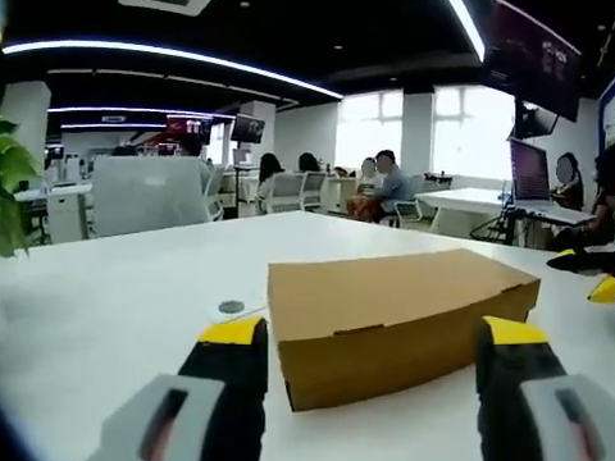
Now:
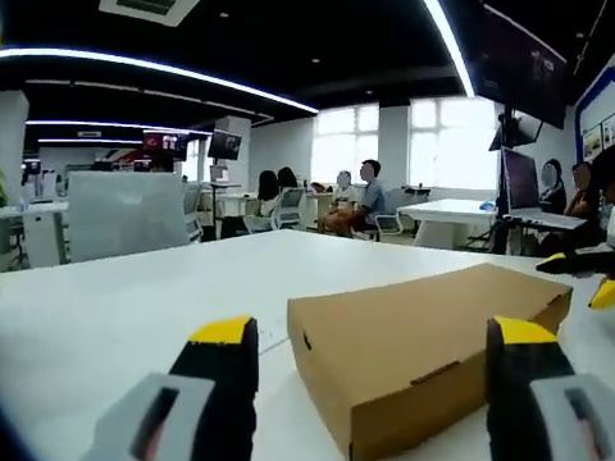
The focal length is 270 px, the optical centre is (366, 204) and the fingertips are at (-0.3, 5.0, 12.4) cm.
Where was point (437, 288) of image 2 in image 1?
[408, 266]
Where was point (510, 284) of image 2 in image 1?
[479, 268]
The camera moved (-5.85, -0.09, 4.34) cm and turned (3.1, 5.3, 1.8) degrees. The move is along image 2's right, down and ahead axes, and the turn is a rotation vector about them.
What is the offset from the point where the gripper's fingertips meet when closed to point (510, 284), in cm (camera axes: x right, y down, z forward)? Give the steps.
Match in image 1: (479, 268)
Lens distortion: too large to triangulate
Estimated depth ≈ 28.6 cm
Right of the camera ≈ 17.6 cm
Down from the camera ≈ 9.8 cm
From the fingertips = (right, down, depth) - fingertips = (17.6, 9.8, 28.6) - (-0.3, 5.0, 12.4) = (17.9, 4.8, 16.2) cm
Between the fingers? no
